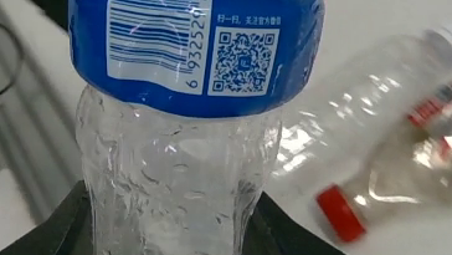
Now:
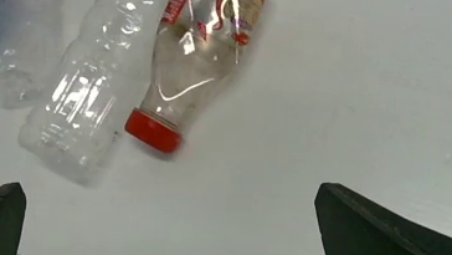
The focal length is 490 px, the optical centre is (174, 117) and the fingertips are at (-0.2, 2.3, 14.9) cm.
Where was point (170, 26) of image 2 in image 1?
[413, 128]
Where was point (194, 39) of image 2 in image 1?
[430, 151]
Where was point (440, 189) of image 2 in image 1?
out of view
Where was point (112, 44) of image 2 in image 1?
[348, 115]
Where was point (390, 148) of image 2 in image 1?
out of view
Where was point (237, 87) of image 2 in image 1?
[448, 218]
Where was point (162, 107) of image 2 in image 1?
[362, 198]
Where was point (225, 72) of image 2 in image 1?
[446, 202]
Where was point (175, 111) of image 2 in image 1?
[373, 208]
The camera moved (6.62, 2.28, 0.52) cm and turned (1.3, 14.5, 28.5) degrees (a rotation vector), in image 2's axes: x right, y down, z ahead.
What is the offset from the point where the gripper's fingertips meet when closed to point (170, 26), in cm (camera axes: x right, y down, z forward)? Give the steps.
In image 1: (413, 128)
Lens distortion: small
Corrected for the turn = (413, 128) rotated by (-1.3, -14.5, -28.5) degrees = (259, 60)
Shift in x = 259 - 170 = 89 px
Pixels from centre = 259 - 174 = 85 px
Depth = (focal length · move right - pixels from centre · move ahead) / shift = (490 · 6.62 - 85 · 0.52) / 89 = (3243.8 - 44.2) / 89 = 3199.6 / 89 = 36.0 cm
Right of the camera = (x - centre x) · depth / focal length = (170 - 174) · 36.0 / 490 = -0.3 cm
Down from the camera = (y - centre y) · depth / focal length = (26 - 117) · 36.0 / 490 = -6.7 cm
From the fingertips = (right, down, depth) - fingertips = (-0.3, -6.7, 36.0) - (-0.2, 2.3, 14.9) = (-0.1, -9.0, 21.1) cm
Between the fingers? no
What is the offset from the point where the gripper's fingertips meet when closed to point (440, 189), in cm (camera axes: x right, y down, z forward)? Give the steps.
In image 1: out of view, so can't triangulate
Estimated depth ≈ 28.7 cm
Right of the camera = (x - centre x) · depth / focal length = (440 - 174) · 28.7 / 490 = 15.6 cm
Down from the camera = (y - centre y) · depth / focal length = (189 - 117) · 28.7 / 490 = 4.2 cm
From the fingertips = (right, down, depth) - fingertips = (15.6, 4.2, 28.7) - (-0.2, 2.3, 14.9) = (15.8, 1.9, 13.8) cm
Between the fingers? no
